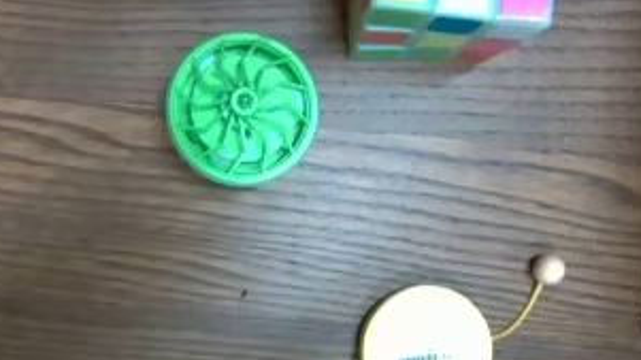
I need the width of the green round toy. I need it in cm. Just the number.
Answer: 5.0
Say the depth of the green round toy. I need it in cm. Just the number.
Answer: 23.2
